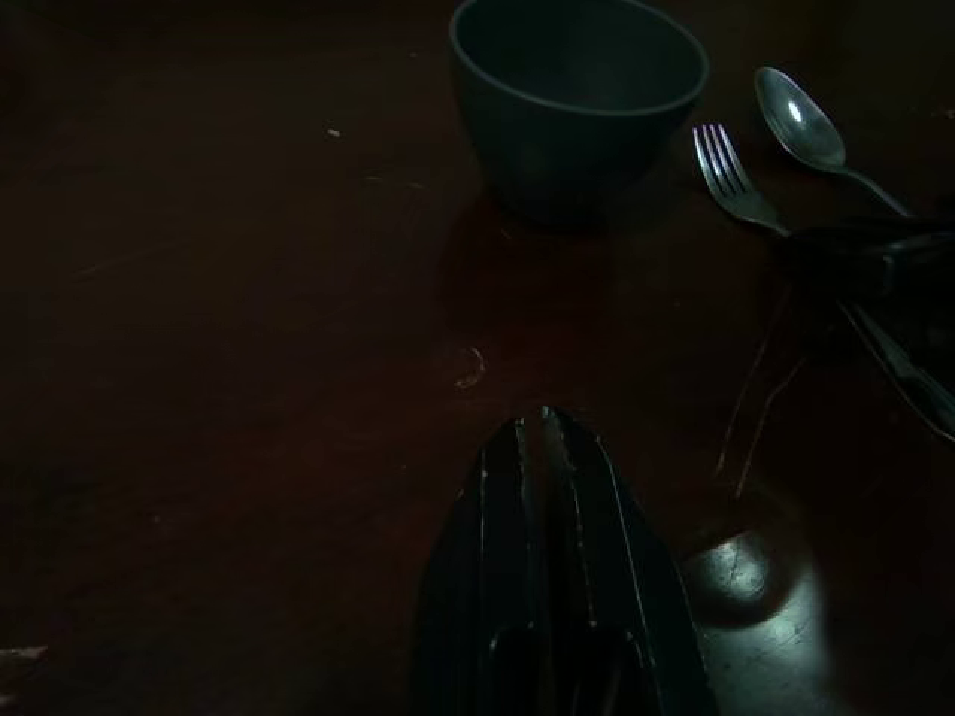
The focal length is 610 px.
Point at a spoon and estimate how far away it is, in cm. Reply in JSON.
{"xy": [800, 126], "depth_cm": 32.9}
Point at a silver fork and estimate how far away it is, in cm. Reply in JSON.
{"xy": [734, 193], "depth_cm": 30.5}
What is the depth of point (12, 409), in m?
0.191
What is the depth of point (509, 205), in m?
0.272
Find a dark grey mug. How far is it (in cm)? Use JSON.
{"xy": [575, 88], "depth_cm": 28.1}
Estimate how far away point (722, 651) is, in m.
0.174
